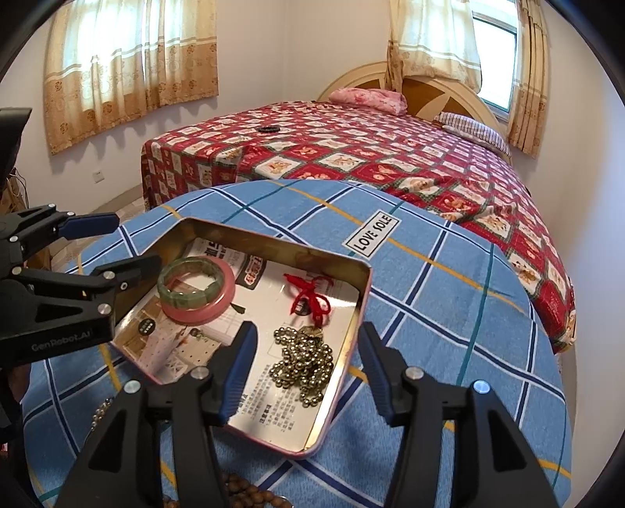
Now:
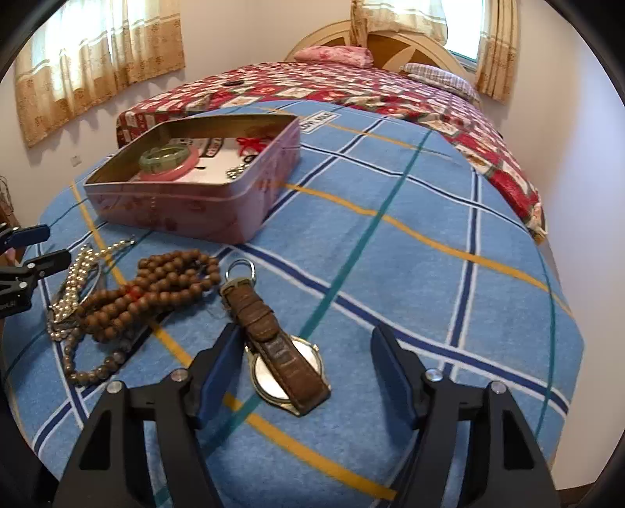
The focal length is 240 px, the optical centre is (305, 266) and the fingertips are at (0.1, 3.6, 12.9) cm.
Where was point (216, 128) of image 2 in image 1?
[257, 246]
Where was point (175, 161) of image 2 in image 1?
[205, 299]
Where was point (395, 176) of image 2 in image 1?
[462, 346]
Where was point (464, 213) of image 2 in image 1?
[516, 393]
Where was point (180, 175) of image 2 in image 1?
[212, 317]
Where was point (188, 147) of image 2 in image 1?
[220, 266]
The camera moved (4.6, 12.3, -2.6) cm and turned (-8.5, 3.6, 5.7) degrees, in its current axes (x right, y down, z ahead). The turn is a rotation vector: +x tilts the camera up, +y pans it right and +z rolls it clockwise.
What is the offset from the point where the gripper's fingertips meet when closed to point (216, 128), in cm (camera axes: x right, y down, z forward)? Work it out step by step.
In image 1: (257, 246)
Lens distortion: too large to triangulate
Depth ~ 24.6 cm
Right of the camera ~ -10.9 cm
Down from the camera ~ -17.0 cm
From the fingertips = (right, down, depth) - fingertips = (-10.9, -17.0, 24.6) - (0.1, 3.6, 12.9) = (-11.0, -20.6, 11.7) cm
Would the fingertips close on that exact spot? no
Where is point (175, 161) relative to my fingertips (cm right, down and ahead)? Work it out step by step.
In image 1: (205, 299)
Lens distortion: too large to triangulate
Depth ~ 21.8 cm
Right of the camera ~ -14.3 cm
Down from the camera ~ -11.6 cm
From the fingertips = (right, down, depth) - fingertips = (-14.3, -11.6, 21.8) - (0.1, 3.6, 12.9) = (-14.4, -15.2, 8.9) cm
Would the fingertips close on that exact spot? no
